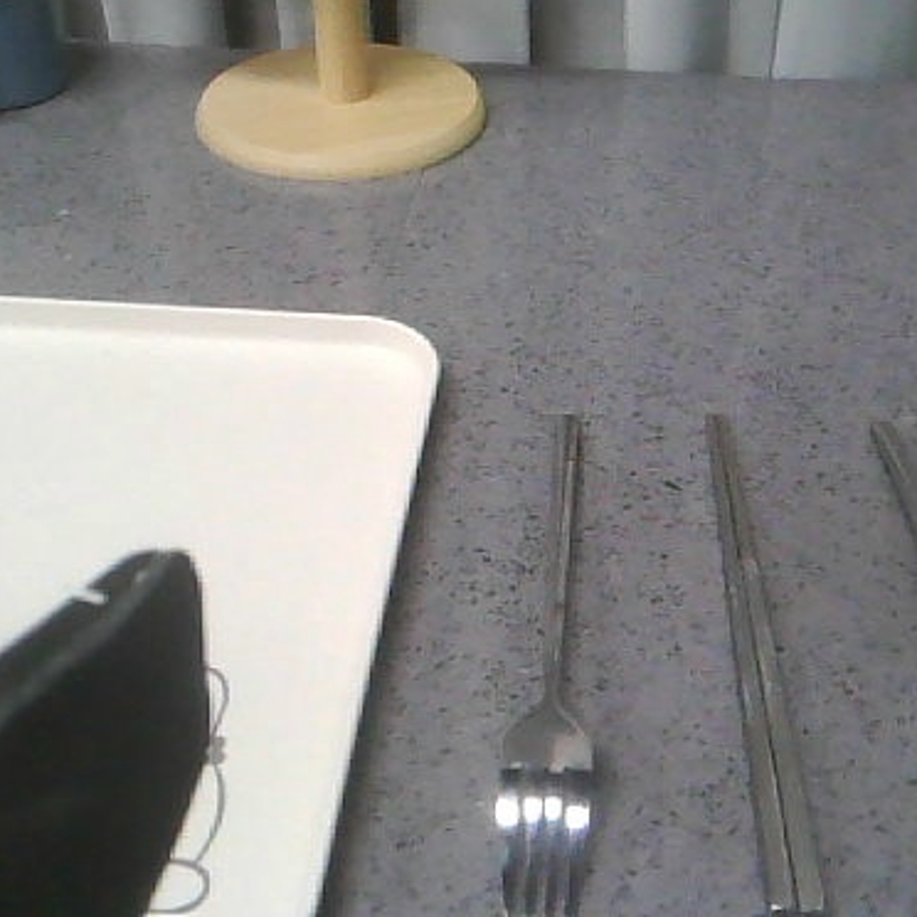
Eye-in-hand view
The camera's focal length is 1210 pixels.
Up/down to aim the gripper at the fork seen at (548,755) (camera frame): down
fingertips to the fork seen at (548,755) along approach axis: 16.5 cm
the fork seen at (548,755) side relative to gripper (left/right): left
